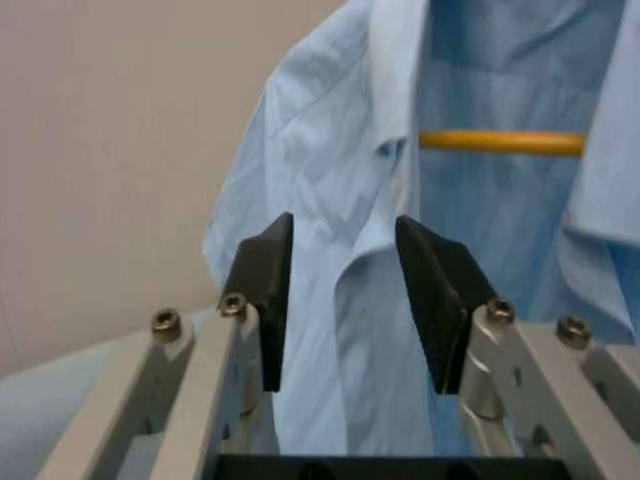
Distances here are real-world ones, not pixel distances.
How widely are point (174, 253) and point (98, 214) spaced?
0.120 m

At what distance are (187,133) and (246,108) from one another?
11.1 centimetres

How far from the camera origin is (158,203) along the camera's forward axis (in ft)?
1.754

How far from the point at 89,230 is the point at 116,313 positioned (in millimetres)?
110

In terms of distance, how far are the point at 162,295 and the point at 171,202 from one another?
12.2 cm

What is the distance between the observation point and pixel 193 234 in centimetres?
57.1

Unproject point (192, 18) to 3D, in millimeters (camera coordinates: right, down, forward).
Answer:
(-202, -262, 518)

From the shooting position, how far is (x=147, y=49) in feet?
1.624

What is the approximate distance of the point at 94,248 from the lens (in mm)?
514

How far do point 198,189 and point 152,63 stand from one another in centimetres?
15.9

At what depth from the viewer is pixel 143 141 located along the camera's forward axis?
0.510 m

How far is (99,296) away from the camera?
0.525 metres

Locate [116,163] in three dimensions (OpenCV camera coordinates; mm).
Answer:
(-315, -89, 502)

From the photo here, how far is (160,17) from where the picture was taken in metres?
0.493

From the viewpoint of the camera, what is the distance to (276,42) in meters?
0.599

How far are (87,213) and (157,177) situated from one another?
0.363 ft

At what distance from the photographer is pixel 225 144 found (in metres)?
0.579

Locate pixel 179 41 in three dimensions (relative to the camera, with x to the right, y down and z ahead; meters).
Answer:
(-0.221, -0.234, 0.513)
